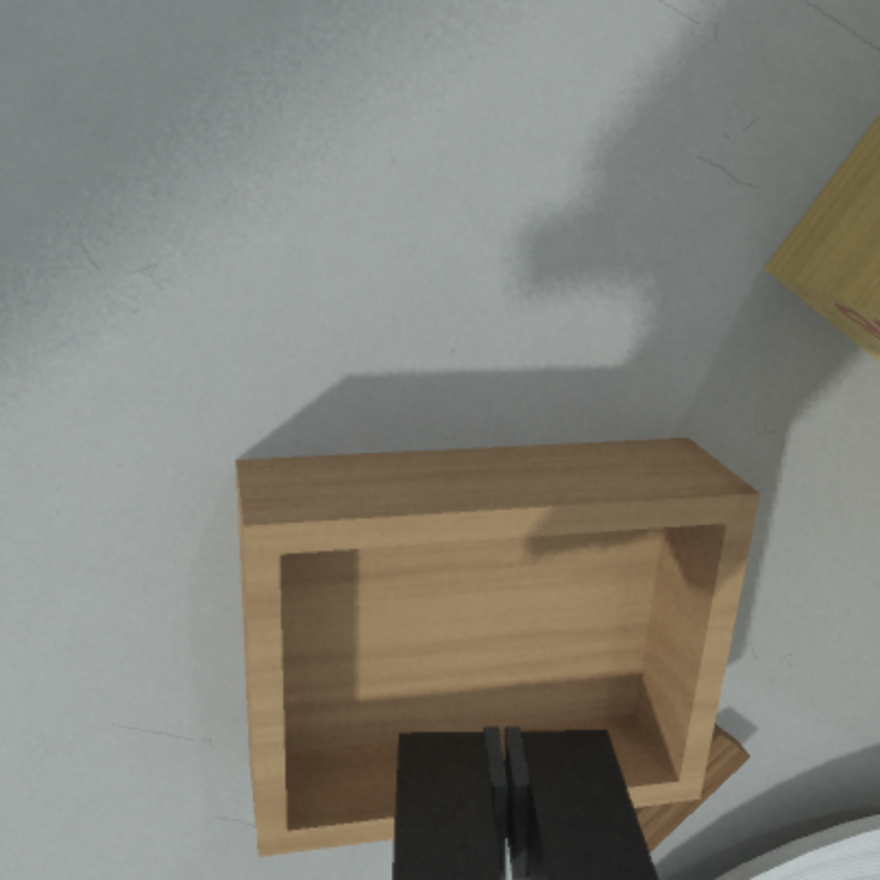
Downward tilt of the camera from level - 65 degrees
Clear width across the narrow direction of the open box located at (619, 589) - 5.3 cm
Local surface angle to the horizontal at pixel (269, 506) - 90 degrees
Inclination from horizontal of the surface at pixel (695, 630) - 88 degrees
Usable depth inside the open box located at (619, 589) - 2.0 cm
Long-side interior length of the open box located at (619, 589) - 7.2 cm
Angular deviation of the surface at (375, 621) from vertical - 90 degrees
